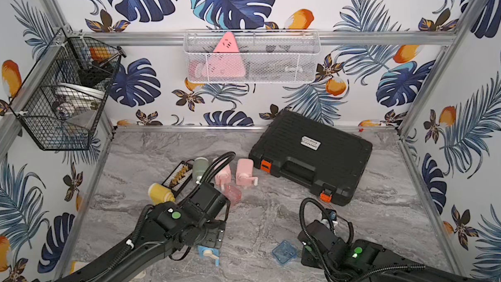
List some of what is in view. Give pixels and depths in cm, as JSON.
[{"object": "blue transparent tray", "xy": [283, 251], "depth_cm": 92.2}, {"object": "black plastic tool case", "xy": [341, 161], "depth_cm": 104.9}, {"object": "black yellow small box", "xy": [177, 175], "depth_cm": 108.0}]
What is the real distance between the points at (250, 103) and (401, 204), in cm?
64.2
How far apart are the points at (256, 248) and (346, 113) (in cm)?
66.6
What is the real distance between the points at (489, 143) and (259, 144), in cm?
66.1
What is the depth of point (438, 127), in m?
1.061
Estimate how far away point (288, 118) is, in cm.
119.1
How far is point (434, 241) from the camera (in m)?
0.948
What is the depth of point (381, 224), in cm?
98.1
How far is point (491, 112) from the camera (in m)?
0.826
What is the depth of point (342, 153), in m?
1.087
